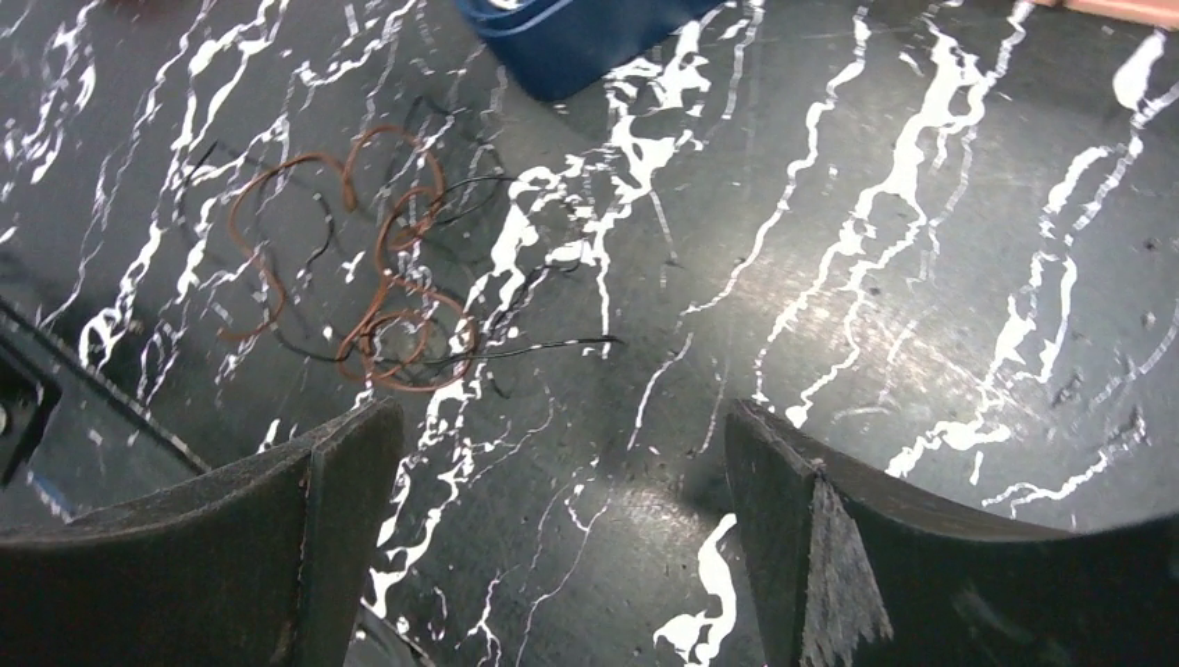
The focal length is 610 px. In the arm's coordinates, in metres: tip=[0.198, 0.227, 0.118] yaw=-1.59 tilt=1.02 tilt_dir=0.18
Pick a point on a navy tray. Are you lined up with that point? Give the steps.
Navy tray: pixel (558, 40)
Spot straight below the gripper: (646, 410)
Error right in the image ≈ -0.023 m
Error up in the image ≈ 0.141 m
Image right, in the arm's axes = (cos(yaw), sin(yaw)) = (cos(-1.59), sin(-1.59)) = (-0.019, -1.000)
Image up, in the arm's axes = (-sin(yaw), cos(yaw)) = (1.000, -0.019)
Move = error right × image right + error up × image up = -0.023 × (-0.019, -1.000) + 0.141 × (1.000, -0.019) = (0.141, 0.020) m
Goal = tip + move = (0.198, 0.227) + (0.141, 0.020) = (0.339, 0.247) m
Distance to move = √(0.141² + 0.020²) = 0.142 m
Lined up (within 0.02 m)? 0.142 ≥ 0.02, so no
